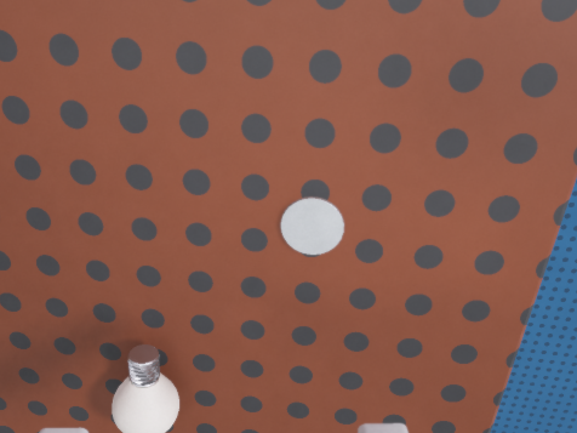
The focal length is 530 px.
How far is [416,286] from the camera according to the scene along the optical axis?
0.219m

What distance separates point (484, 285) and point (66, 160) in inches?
6.91

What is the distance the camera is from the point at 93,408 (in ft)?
0.900

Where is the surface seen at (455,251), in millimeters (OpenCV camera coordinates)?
(66, 14, 210)

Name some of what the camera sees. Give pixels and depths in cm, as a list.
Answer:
- bulb [144,397]: 23.2 cm
- coin [312,226]: 21.0 cm

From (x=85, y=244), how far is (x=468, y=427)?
19.7cm

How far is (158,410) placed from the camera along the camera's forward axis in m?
0.234

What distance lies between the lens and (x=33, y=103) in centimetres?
20.2

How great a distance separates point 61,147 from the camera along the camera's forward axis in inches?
8.24

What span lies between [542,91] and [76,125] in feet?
0.550

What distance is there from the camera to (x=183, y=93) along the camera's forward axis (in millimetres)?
194

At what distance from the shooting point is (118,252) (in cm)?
22.8

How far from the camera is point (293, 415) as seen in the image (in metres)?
0.260

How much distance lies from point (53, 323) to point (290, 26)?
0.579 ft

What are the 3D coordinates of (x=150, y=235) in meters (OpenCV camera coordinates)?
(-0.058, 0.008, 0.223)
